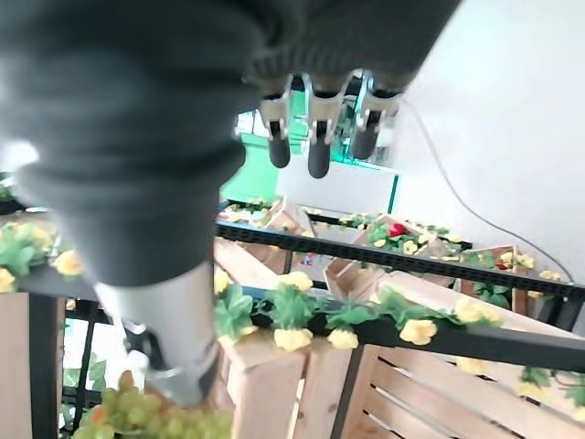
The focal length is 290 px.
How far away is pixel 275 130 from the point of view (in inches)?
6.80

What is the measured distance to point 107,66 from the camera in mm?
43

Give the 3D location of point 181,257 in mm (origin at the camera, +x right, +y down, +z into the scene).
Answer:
(-22, 6, 67)

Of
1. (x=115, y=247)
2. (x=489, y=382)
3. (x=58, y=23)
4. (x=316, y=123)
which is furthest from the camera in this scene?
(x=489, y=382)

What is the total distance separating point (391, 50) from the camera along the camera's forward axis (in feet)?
0.246

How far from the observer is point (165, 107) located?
0.049 metres

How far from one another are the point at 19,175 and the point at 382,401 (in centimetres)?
75.2

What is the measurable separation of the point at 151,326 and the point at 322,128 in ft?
0.465

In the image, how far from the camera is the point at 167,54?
0.045 m

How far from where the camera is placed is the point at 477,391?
53.1 centimetres

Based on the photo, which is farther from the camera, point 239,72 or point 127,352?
point 127,352

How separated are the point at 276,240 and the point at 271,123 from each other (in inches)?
19.30

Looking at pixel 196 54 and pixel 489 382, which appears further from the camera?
pixel 489 382

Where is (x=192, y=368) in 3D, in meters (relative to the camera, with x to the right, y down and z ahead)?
(-0.025, 0.040, 0.085)

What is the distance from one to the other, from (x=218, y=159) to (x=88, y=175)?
24 mm

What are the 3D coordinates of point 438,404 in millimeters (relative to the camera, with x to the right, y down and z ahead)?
(314, 337, 568)

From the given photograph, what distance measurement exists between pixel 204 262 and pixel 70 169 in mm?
33

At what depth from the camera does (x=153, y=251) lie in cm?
6.3

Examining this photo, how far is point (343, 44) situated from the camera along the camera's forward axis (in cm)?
6.9

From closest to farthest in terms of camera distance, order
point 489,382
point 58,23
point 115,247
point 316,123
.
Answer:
1. point 58,23
2. point 115,247
3. point 316,123
4. point 489,382

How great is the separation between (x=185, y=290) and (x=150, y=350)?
0.83 inches

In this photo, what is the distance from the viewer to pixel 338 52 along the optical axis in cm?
7.1

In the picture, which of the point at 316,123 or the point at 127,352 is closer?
the point at 127,352
